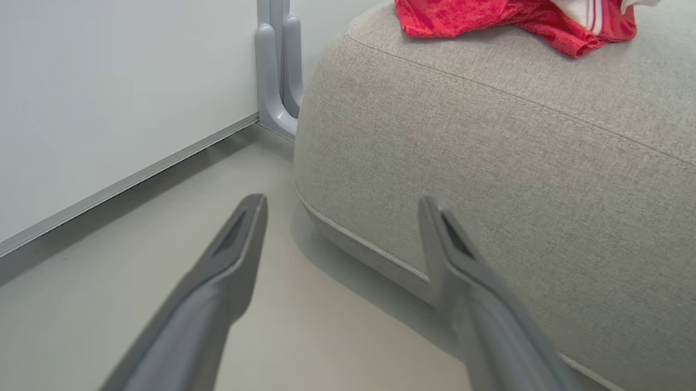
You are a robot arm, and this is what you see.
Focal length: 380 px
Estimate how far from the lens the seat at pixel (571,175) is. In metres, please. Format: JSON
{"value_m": 0.296}
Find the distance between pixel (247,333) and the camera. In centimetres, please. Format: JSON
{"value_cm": 46.7}
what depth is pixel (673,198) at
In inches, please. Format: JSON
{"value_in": 10.8}
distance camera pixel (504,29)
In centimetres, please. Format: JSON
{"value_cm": 35.1}
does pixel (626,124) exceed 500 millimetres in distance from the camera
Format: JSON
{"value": false}
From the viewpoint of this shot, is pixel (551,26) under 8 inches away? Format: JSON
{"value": false}
